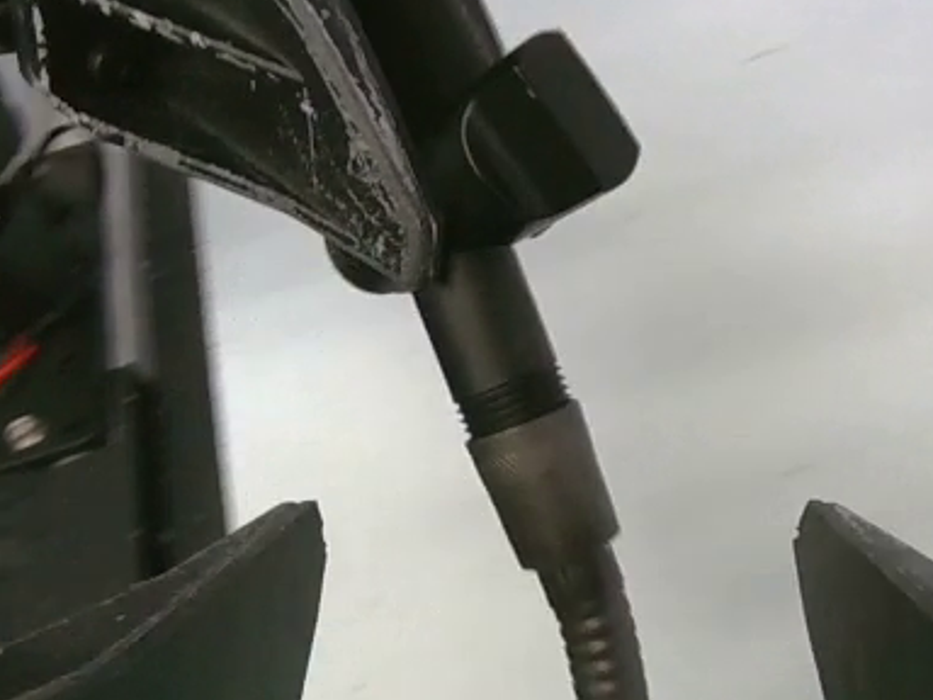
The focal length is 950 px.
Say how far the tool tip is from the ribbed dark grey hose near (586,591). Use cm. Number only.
3.2
